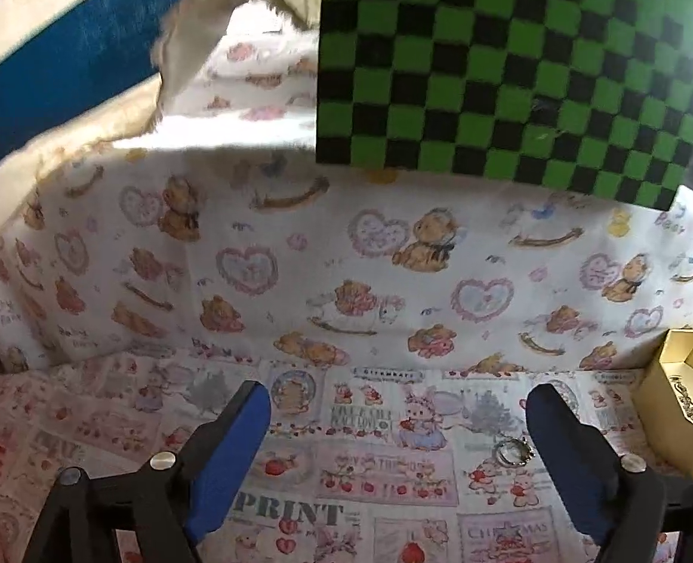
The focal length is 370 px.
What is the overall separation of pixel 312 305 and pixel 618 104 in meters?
0.18

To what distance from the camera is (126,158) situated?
6.57 inches

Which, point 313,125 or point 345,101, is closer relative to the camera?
point 345,101

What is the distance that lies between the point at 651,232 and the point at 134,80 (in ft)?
0.98

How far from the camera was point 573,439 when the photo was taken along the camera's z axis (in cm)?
7.1

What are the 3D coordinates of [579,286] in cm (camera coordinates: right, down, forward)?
(13.7, 0.3, 18.6)

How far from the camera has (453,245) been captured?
0.18m

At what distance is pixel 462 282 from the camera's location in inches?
7.54

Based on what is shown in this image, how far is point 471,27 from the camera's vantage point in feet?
0.32

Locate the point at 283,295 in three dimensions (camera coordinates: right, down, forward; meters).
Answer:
(-0.036, 0.008, 0.205)

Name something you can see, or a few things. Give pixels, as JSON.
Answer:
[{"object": "small silver ring", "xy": [512, 451]}]

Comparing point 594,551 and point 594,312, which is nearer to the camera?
point 594,551

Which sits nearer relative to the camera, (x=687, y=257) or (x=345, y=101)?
(x=345, y=101)

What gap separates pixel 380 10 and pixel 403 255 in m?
0.12

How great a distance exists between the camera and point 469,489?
0.16 m

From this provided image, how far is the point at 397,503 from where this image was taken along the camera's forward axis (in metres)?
0.16

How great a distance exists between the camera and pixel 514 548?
0.13m

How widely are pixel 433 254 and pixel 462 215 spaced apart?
2.6cm
